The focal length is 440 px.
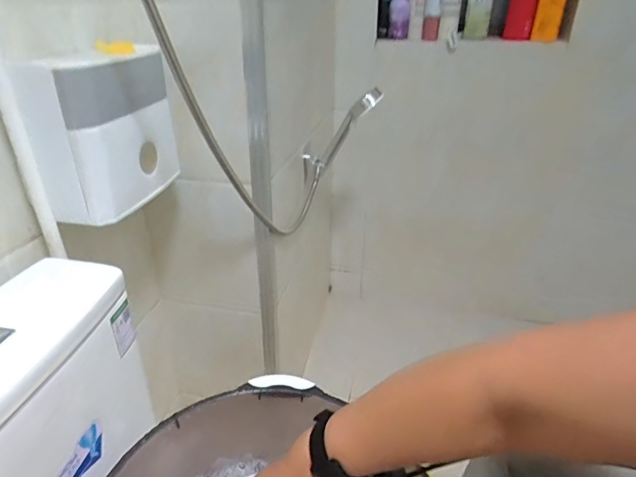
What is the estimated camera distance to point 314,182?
118.6cm

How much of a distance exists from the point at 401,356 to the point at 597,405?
1.539 m

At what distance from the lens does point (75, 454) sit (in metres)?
0.492

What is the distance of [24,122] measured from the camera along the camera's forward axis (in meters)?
0.539

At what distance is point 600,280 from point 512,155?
0.614m

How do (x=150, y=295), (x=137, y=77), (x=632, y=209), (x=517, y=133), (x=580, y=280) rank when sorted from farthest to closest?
(x=580, y=280) → (x=632, y=209) → (x=517, y=133) → (x=150, y=295) → (x=137, y=77)

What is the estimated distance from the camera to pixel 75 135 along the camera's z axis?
543 mm

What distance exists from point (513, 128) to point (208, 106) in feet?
2.477

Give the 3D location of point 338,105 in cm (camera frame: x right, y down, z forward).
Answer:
(6.5, -43.6, 144.2)

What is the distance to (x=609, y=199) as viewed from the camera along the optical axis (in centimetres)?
127.9

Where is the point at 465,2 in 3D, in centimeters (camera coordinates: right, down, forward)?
(52.0, -83.6, 157.5)

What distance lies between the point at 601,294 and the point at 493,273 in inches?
13.96

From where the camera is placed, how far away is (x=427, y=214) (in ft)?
5.279

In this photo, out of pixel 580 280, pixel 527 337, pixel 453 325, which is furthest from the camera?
pixel 453 325

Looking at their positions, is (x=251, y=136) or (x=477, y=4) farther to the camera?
(x=477, y=4)

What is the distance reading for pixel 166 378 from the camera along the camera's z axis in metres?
1.121

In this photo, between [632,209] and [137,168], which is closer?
[137,168]

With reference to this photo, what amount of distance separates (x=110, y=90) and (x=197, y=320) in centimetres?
60.0

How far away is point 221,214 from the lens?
2.890ft

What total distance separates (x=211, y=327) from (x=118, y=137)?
55.7 cm

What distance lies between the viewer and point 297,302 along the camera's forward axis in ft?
5.708

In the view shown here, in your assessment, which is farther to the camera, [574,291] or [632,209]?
[574,291]

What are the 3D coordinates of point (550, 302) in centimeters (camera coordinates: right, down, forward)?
(82.3, 22.9, 158.9)
